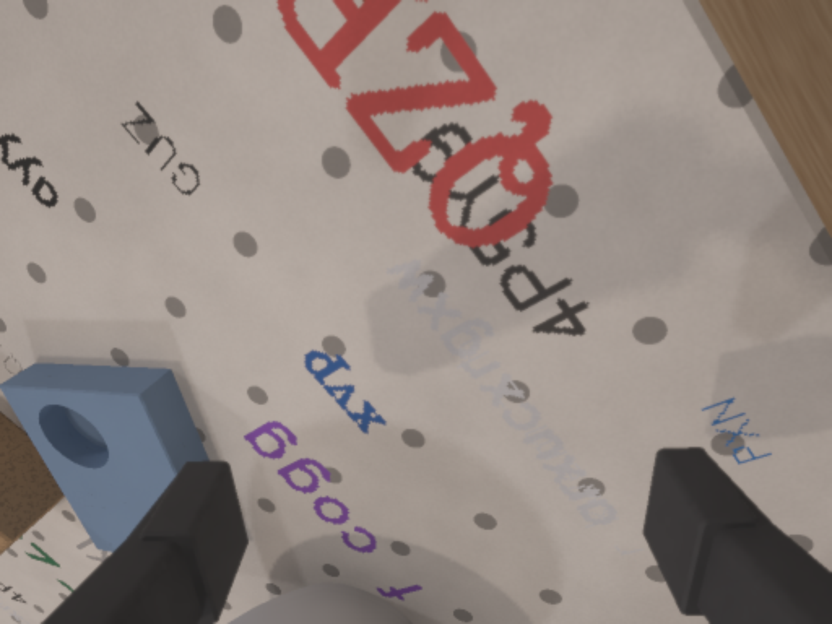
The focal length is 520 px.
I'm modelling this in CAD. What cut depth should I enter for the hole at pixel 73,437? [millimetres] 9 millimeters
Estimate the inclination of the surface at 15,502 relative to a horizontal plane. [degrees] 90°
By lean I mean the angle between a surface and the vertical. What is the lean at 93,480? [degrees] 90°
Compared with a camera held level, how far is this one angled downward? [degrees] 57°
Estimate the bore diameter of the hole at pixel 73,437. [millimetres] 25 millimeters
